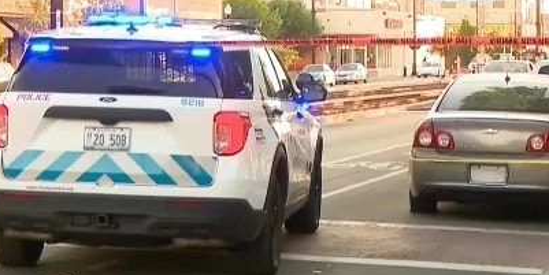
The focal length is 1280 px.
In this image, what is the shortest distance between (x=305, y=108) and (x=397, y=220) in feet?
6.49

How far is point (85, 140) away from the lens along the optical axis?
28.6 feet

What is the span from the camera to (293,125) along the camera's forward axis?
10.3 meters

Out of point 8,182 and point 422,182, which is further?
point 422,182

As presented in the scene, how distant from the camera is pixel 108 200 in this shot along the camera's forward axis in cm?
862

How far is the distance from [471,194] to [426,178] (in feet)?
1.55

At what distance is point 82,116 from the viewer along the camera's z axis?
8.72m

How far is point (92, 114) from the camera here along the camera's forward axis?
8.69m

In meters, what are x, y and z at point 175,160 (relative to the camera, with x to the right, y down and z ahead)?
(-0.66, 0.16, 8.60)

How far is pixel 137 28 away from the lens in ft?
30.2

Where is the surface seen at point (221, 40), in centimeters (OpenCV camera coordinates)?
(-38, -69, 908)

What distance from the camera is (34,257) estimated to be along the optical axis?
9742 millimetres

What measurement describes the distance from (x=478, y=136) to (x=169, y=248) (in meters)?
3.92

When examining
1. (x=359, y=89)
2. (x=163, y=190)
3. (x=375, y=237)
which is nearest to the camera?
(x=163, y=190)

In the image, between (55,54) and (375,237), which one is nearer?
(55,54)

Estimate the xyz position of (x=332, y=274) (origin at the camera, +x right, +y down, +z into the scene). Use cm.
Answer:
(43, 101, 946)

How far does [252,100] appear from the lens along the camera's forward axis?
9.00m

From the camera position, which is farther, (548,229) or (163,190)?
(548,229)

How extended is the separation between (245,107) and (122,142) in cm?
87

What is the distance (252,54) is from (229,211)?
59.6 inches

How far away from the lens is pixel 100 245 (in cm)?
893

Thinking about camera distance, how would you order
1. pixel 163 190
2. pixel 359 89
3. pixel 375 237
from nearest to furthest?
pixel 163 190 < pixel 375 237 < pixel 359 89

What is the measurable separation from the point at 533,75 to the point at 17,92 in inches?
252
